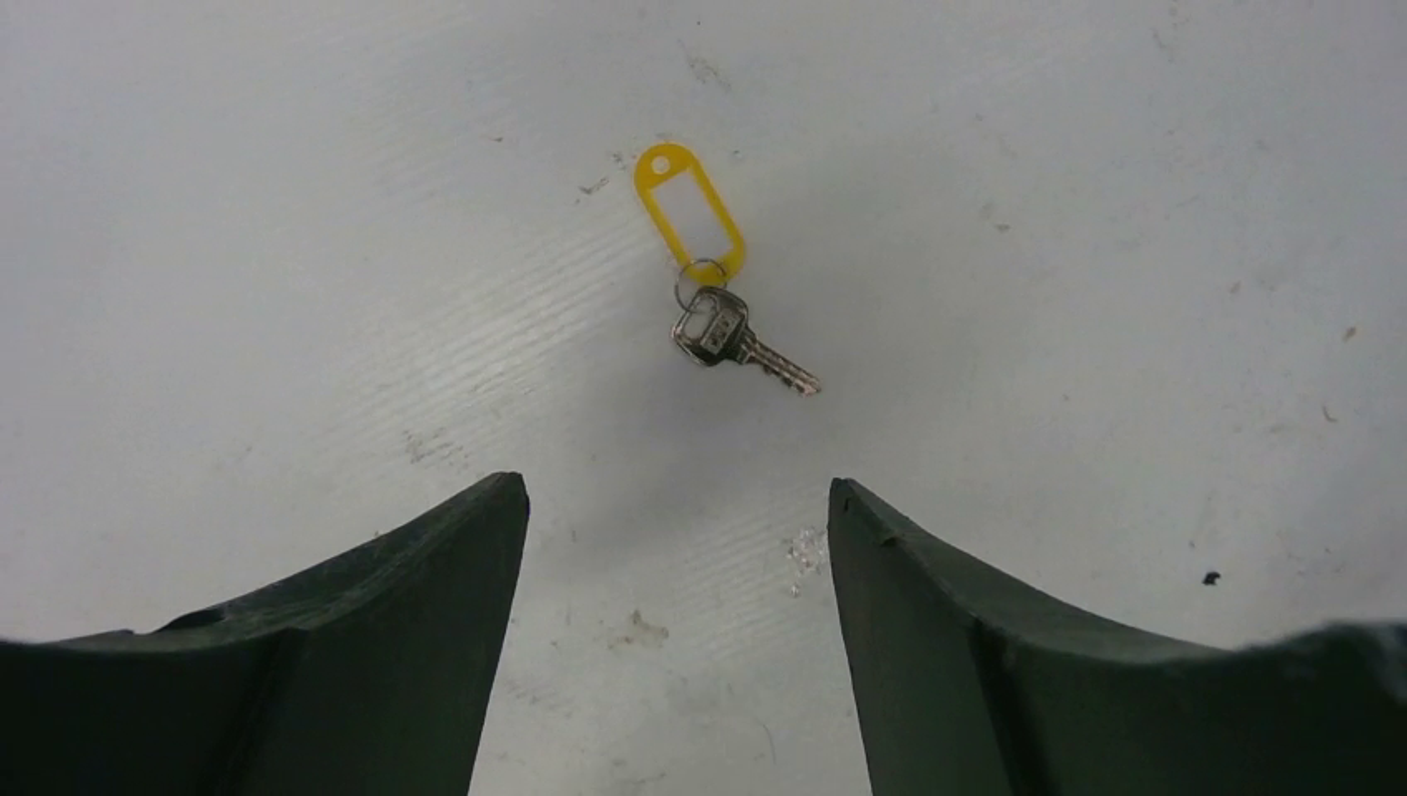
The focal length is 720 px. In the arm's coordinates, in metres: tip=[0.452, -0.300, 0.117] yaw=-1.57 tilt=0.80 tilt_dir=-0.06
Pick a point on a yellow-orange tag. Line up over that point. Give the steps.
Yellow-orange tag: pixel (676, 191)
Going straight down, the gripper lands at: (670, 431)
Gap right in the image ≈ 0.002 m
Gap up in the image ≈ 0.080 m
Image right, in the arm's axes = (cos(yaw), sin(yaw)) = (cos(-1.57), sin(-1.57)) = (0.001, -1.000)
Image up, in the arm's axes = (-sin(yaw), cos(yaw)) = (1.000, 0.001)
Move = gap right * image right + gap up * image up = 0.002 * (0.001, -1.000) + 0.080 * (1.000, 0.001) = (0.080, -0.002) m
Target = tip + move = (0.452, -0.300) + (0.080, -0.002) = (0.532, -0.302) m
Distance to move = sqrt(0.080^2 + (-0.002)^2) = 0.080 m
Lined up before the move (within 0.02 m)? 0.080 >= 0.02, so no
